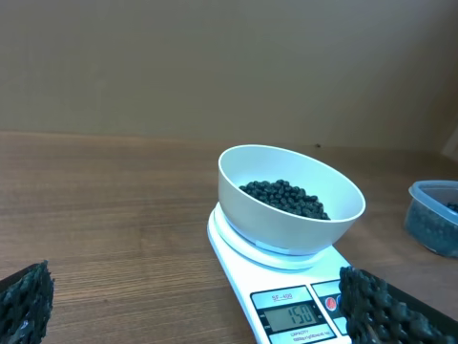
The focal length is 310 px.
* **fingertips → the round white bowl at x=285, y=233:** 21.5 cm
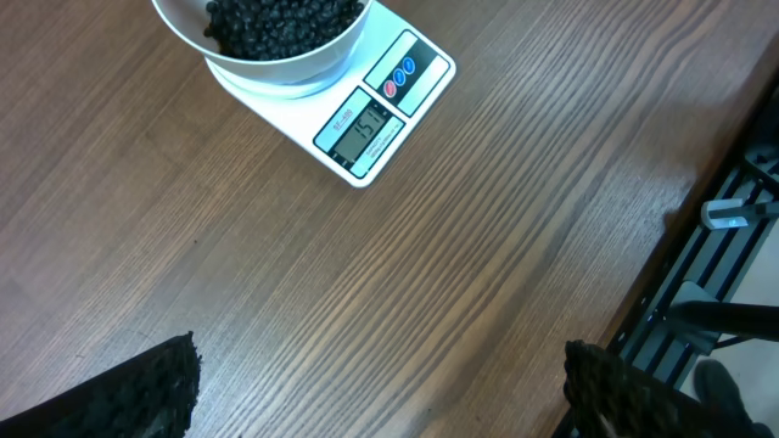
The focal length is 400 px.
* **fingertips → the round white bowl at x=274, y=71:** 24.1 cm
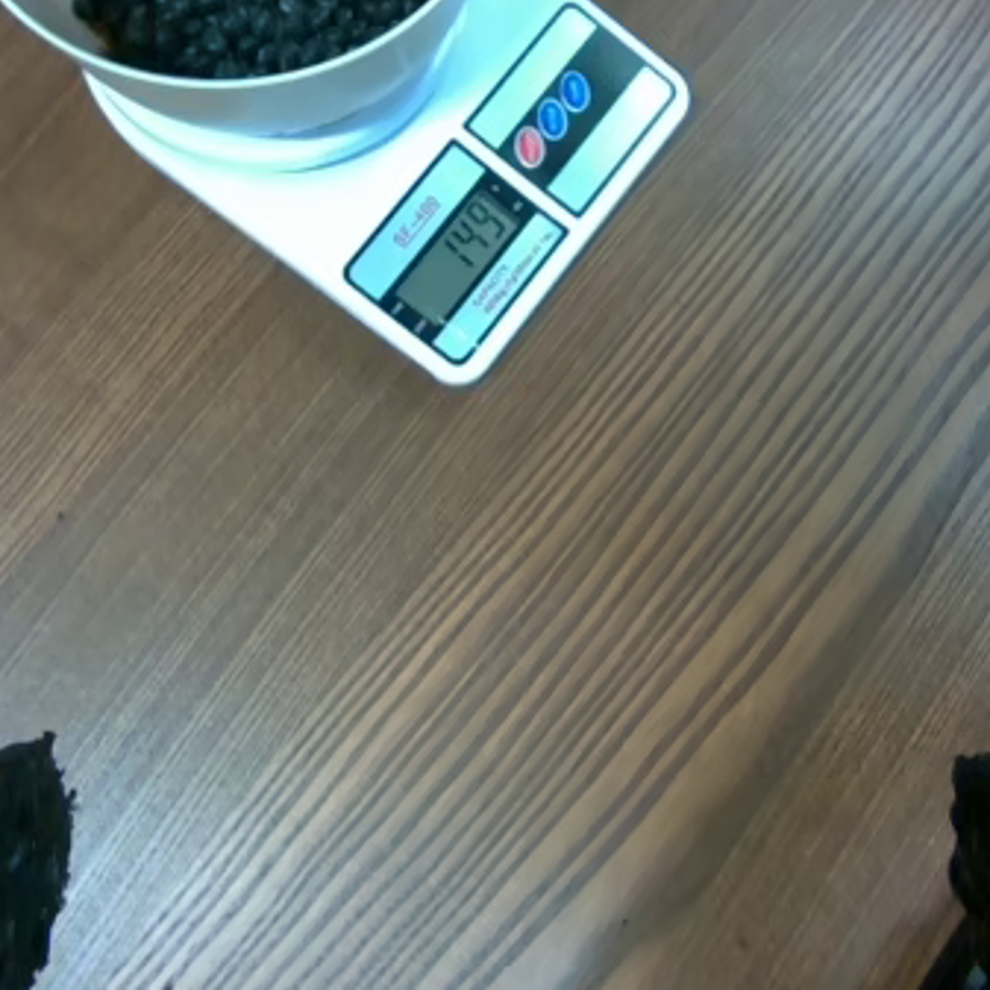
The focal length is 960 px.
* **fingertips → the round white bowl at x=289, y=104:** 24.2 cm
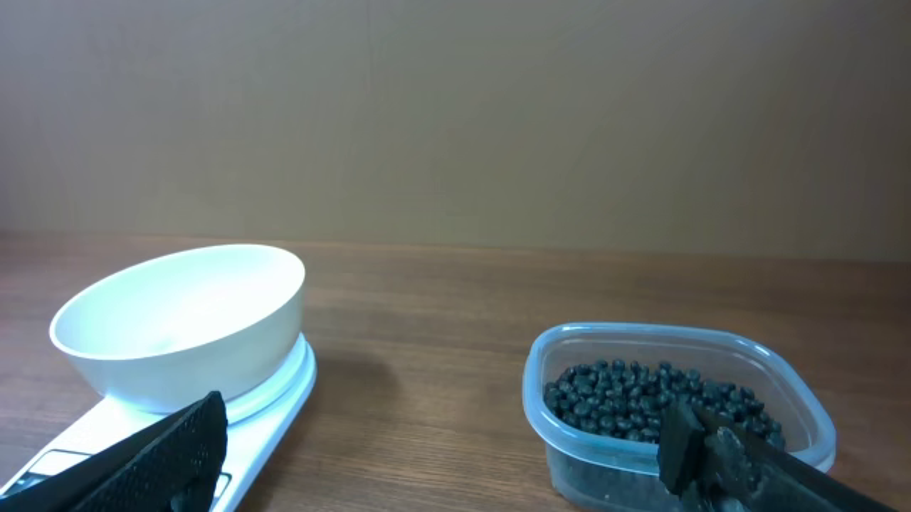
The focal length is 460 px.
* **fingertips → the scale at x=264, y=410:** 28.5 cm
